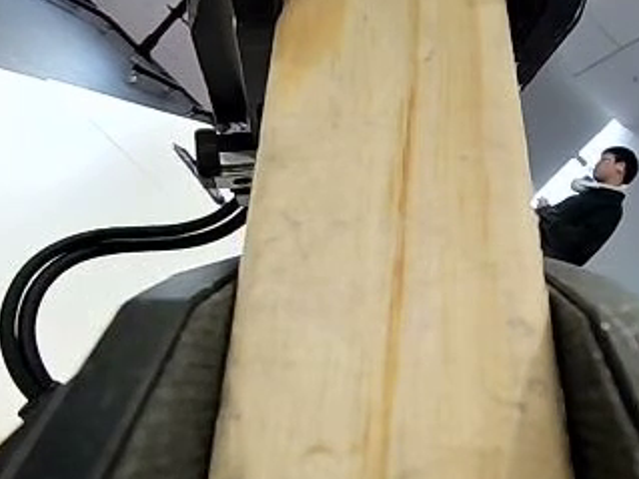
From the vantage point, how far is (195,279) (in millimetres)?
84

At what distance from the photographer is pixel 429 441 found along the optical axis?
0.223 ft

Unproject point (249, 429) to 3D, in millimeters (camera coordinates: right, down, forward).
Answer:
(-8, 22, 71)

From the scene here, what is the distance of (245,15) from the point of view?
0.398 ft

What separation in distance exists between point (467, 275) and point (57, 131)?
75.1 cm

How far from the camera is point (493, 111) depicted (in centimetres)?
9.2

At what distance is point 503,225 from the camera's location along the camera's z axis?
0.08m

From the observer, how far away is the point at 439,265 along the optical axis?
0.08m

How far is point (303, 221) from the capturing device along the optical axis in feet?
0.28

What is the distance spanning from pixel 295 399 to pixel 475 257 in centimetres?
3.0

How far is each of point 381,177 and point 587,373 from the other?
1.58 inches

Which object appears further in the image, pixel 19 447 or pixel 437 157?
pixel 437 157

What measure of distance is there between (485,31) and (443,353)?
0.06 m

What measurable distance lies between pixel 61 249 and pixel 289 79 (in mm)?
94

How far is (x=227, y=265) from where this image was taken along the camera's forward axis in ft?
0.30

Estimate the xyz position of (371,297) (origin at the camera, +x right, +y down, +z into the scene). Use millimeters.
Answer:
(7, 8, 78)

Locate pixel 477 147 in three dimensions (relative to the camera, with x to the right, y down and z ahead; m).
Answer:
(0.024, -0.014, 0.089)

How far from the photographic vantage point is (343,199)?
87mm
